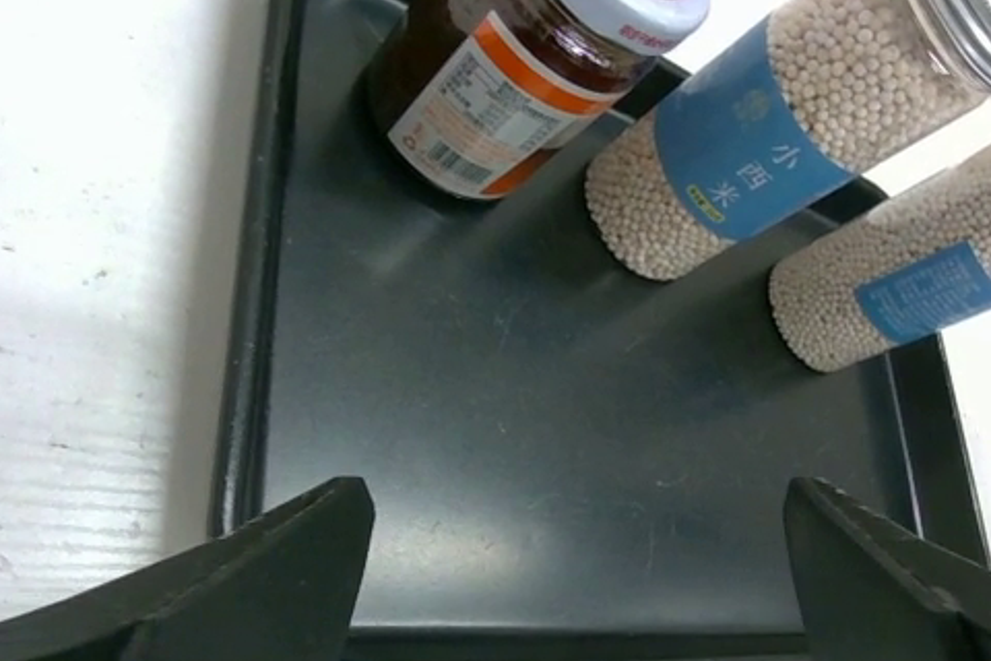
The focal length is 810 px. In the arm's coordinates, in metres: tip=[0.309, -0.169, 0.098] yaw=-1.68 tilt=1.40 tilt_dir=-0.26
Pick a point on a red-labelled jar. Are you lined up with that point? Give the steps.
Red-labelled jar: at (523, 54)
Where the gripper would land if lowered straight down: (372, 580)
Offset right in the picture: about -0.008 m, ignoring height (the point only appears right of the landing spot because of the viewpoint)
Offset up in the picture: about 0.121 m
Picture right, in the arm's axes = (cos(yaw), sin(yaw)) = (cos(-1.68), sin(-1.68)) = (-0.109, -0.994)
Picture up, in the arm's axes = (-sin(yaw), cos(yaw)) = (0.994, -0.109)
Move = offset right * picture right + offset up * picture up = -0.008 * (-0.109, -0.994) + 0.121 * (0.994, -0.109) = (0.121, -0.005) m
Goal = tip + move = (0.309, -0.169) + (0.121, -0.005) = (0.430, -0.174) m
Distance to move = sqrt(0.121^2 + (-0.005)^2) = 0.121 m
Lined up (within 0.02 m)? 0.121 >= 0.02, so no
